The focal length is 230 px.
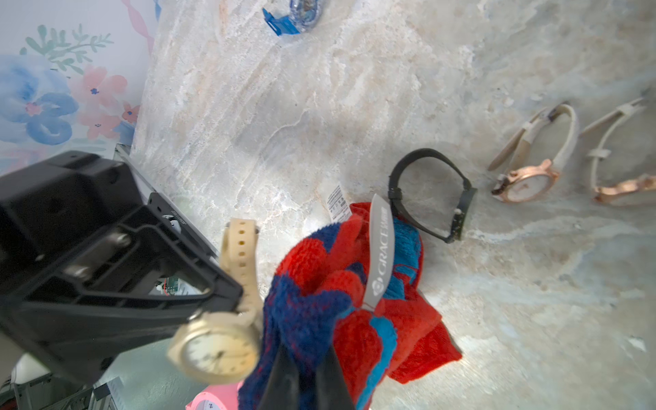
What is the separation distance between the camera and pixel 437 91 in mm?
208

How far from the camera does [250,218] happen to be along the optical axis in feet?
1.074

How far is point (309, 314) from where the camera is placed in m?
0.074

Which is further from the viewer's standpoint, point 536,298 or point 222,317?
point 536,298

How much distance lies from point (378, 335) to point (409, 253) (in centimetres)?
12.2

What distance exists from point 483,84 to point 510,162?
0.215ft

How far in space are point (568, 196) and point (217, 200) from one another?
388mm

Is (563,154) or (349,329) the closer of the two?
(349,329)

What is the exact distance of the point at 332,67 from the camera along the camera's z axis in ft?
0.858

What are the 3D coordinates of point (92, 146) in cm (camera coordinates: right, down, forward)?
(-49.7, -12.3, 51.7)

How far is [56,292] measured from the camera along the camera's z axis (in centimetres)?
9.4

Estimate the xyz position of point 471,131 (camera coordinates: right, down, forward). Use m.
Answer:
(0.134, -0.058, 0.195)

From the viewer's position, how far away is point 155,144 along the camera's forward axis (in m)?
0.460

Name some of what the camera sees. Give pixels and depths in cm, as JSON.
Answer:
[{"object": "cream watch", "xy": [216, 349], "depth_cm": 9.0}, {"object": "cloth", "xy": [354, 284], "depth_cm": 8.5}]

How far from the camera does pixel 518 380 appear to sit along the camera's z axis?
7.07 inches

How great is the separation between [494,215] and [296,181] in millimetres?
199

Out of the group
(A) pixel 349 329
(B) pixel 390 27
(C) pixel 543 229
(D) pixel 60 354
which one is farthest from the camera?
(B) pixel 390 27

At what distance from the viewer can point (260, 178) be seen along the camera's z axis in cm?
31.7
